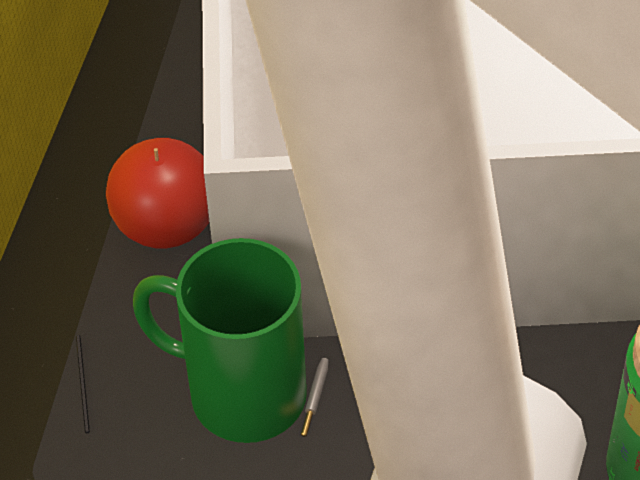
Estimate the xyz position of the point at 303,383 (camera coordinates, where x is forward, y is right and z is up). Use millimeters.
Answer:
(1116, -10, -90)

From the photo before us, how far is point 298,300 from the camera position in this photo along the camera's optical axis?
41.17 inches

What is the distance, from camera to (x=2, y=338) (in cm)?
192.8

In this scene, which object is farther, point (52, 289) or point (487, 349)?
point (52, 289)

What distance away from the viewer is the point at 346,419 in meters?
1.128

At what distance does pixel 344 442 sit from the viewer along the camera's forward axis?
1118 millimetres

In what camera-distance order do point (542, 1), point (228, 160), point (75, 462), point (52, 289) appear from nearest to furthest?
1. point (542, 1)
2. point (228, 160)
3. point (75, 462)
4. point (52, 289)

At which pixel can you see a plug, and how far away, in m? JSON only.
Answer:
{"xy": [315, 394], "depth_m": 1.132}

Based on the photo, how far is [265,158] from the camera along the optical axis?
103.9cm

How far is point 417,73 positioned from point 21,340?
51.29 inches

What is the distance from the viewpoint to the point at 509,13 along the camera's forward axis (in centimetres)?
59.3

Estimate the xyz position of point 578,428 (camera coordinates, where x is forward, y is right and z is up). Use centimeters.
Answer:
(98.5, 14.3, -10.4)

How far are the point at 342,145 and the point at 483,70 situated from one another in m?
0.614

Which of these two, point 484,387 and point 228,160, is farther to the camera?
point 228,160

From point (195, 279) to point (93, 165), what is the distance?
1021mm

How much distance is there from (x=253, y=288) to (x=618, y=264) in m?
0.229

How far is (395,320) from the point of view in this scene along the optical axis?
79.0 centimetres

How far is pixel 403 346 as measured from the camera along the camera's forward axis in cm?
80.4
